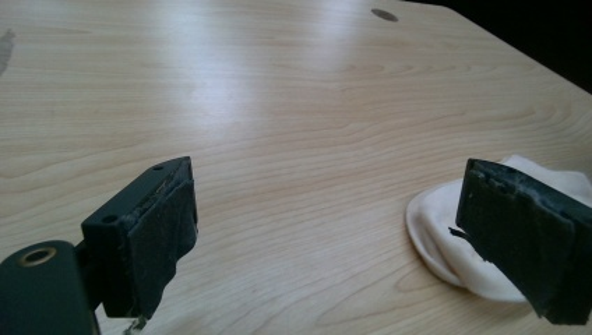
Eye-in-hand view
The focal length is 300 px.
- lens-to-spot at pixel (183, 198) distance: 8.7 centimeters
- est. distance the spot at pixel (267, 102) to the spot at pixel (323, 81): 7.6 centimeters
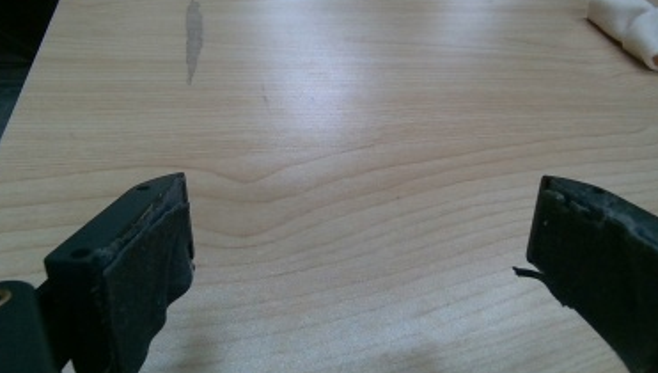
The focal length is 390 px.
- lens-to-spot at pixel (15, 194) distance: 13.0 centimeters
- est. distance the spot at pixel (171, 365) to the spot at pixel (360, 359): 5.3 centimeters
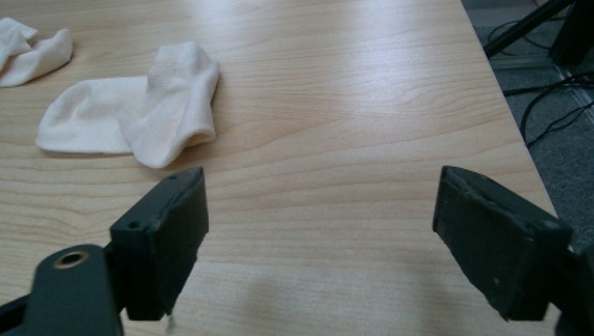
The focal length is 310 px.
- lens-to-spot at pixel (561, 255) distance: 6.1 centimeters
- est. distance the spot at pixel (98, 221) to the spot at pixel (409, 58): 20.3 centimeters
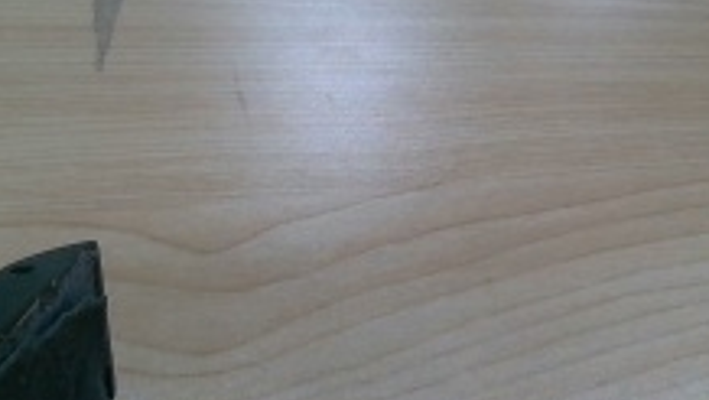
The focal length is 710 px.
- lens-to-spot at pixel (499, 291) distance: 15.0 centimeters
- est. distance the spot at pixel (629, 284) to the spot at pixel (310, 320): 7.2 centimeters
